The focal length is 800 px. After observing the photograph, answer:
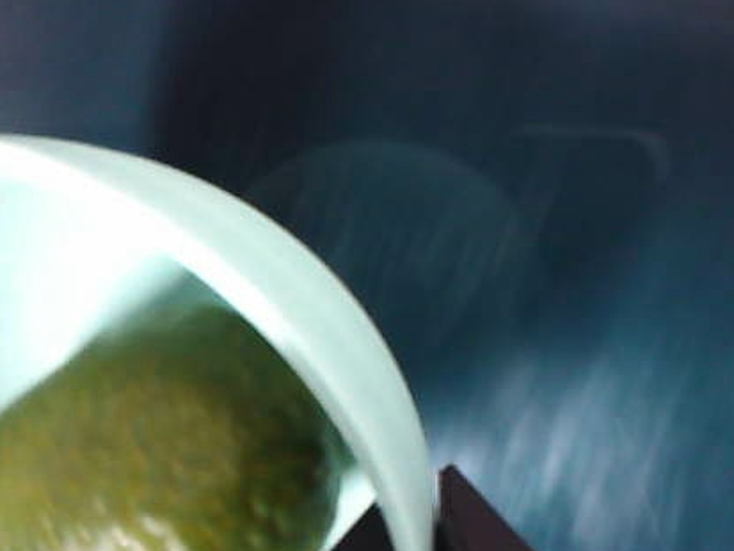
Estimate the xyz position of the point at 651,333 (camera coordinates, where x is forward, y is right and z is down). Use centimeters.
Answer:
(18.0, 6.5, 1.3)

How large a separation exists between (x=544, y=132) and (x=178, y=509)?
4.51 inches

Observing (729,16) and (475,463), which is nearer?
(729,16)

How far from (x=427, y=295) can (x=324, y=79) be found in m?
0.057

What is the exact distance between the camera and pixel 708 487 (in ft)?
0.592

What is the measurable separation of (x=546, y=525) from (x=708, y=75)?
0.362ft

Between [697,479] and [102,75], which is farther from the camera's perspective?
[102,75]

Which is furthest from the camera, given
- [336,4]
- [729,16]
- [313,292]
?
[336,4]

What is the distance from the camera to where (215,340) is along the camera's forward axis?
0.125m

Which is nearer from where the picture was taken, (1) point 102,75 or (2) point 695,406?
(2) point 695,406

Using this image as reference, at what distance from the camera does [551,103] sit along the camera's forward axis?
0.586 feet

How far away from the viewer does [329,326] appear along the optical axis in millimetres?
99

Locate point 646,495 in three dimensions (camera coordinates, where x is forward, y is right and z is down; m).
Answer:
(0.185, 0.066, 0.052)

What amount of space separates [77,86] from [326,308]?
0.134 meters

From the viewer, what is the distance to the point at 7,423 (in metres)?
0.125

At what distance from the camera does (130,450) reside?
0.115 m

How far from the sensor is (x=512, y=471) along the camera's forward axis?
192 millimetres

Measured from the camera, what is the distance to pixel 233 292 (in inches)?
3.41

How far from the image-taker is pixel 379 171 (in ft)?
0.626

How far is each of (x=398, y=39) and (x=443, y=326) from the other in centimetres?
6.7

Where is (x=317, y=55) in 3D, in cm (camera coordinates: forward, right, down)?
(19.1, -1.1, -5.1)

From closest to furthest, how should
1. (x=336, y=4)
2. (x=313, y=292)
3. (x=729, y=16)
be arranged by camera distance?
(x=313, y=292)
(x=729, y=16)
(x=336, y=4)

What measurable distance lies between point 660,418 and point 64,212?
133 mm
